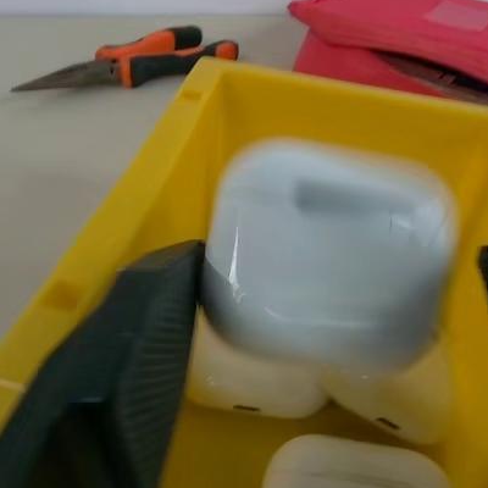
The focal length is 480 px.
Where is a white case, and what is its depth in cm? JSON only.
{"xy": [320, 477], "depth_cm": 12.1}
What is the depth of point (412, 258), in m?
0.090
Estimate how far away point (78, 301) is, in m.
0.098
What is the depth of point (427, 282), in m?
0.091
